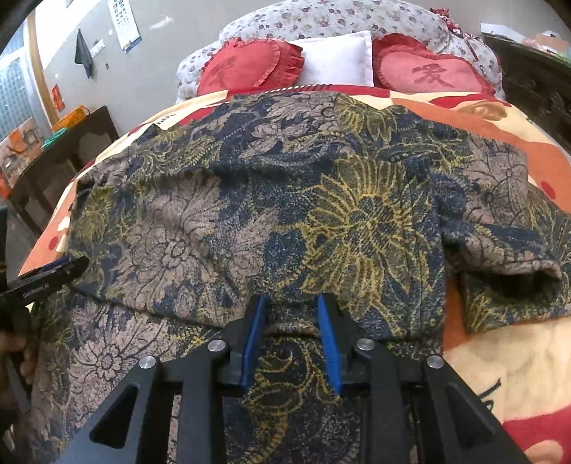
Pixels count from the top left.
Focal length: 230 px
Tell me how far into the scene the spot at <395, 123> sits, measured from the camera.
15.7 centimeters
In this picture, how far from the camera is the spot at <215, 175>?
16.8 centimeters
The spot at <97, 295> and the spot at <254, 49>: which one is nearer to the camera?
the spot at <97, 295>
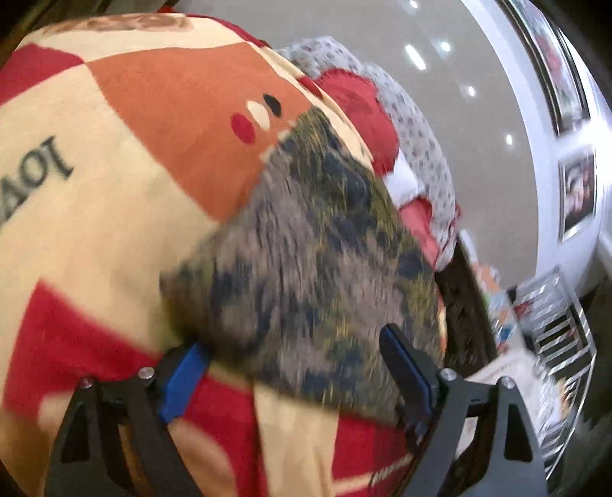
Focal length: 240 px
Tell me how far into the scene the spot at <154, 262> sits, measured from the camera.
9.1 centimeters
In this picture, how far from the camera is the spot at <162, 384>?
6.2 centimeters
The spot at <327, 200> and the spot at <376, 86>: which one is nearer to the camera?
the spot at <327, 200>
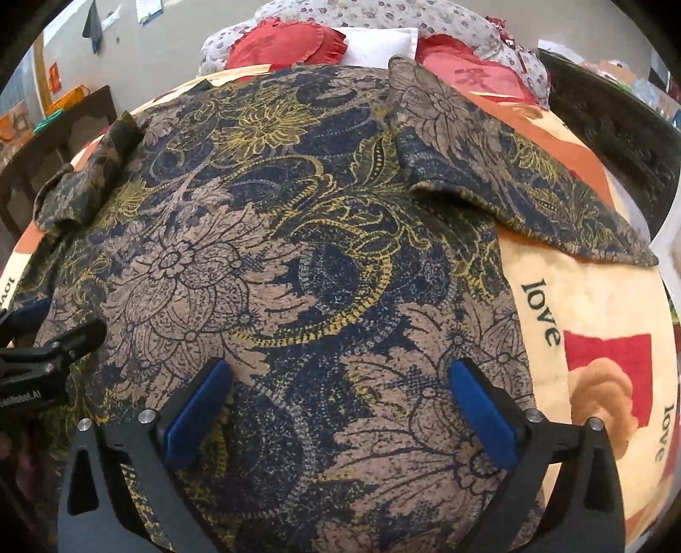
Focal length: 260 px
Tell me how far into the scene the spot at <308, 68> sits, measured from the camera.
23.6 centimeters
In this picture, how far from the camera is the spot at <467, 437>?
8.1 centimeters
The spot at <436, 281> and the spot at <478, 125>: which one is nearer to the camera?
the spot at <436, 281>
